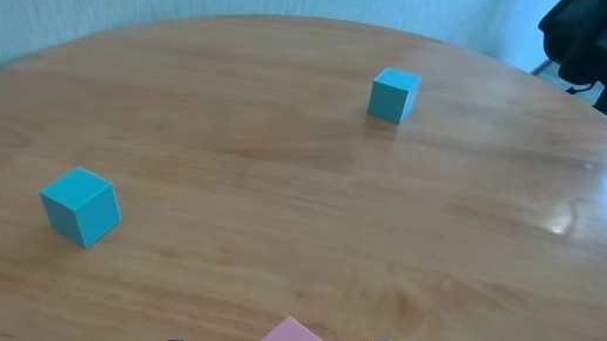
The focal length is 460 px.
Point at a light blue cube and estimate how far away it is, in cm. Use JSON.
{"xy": [81, 202], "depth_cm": 25.4}
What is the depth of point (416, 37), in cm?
51.0
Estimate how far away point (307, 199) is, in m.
0.307
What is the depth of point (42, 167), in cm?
32.7
